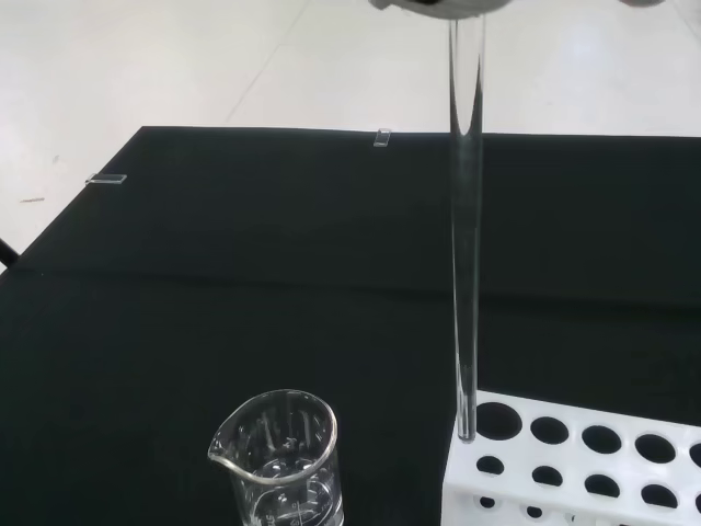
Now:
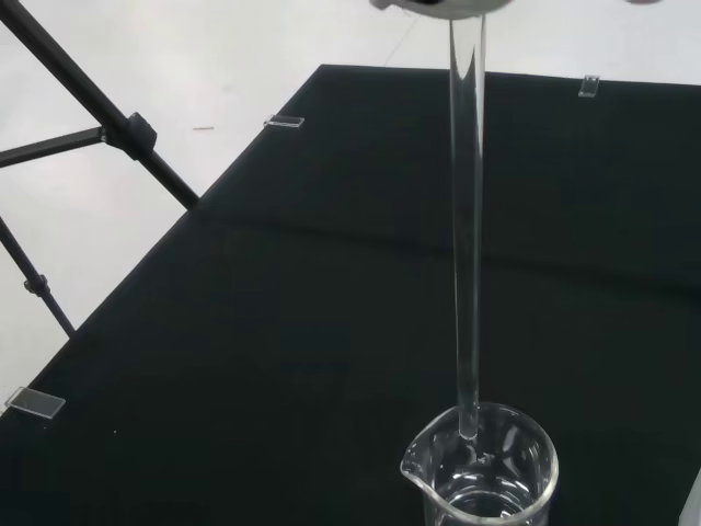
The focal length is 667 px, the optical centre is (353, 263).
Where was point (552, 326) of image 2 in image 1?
[353, 335]
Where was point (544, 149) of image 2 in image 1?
[346, 191]
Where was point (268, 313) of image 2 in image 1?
[93, 354]
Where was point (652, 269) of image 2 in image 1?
[432, 281]
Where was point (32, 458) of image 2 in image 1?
out of view
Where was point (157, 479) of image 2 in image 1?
out of view
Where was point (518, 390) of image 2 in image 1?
[325, 391]
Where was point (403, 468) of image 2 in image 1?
[210, 453]
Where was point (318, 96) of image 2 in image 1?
[140, 155]
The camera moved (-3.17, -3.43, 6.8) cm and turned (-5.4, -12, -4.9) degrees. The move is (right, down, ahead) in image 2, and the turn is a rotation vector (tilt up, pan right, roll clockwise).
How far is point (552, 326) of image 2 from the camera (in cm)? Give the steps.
Match in image 1: (353, 335)
Lens distortion: small
Without the rotation = (353, 335) rotated by (5.4, 12, 4.9) degrees = (491, 278)
Shift in x = 491 - 552 = -61 px
Pixels from centre = 491 - 353 = 138 px
Depth = (focal length · move right - pixels from centre · move ahead) / shift = (667 · (-3.17) - 138 · 6.8) / (-61) = (-2114.39 - 938.4) / (-61) = -3052.79 / (-61) = 50.0 cm
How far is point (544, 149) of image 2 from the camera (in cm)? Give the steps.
Match in image 1: (346, 191)
Lens distortion: small
Without the rotation = (346, 191) rotated by (5.4, 12, 4.9) degrees = (498, 130)
Shift in x = 498 - 544 = -46 px
Pixels from centre = 498 - 353 = 145 px
Depth = (focal length · move right - pixels from centre · move ahead) / shift = (667 · (-3.17) - 145 · 6.8) / (-46) = (-2114.39 - 986) / (-46) = -3100.39 / (-46) = 67.4 cm
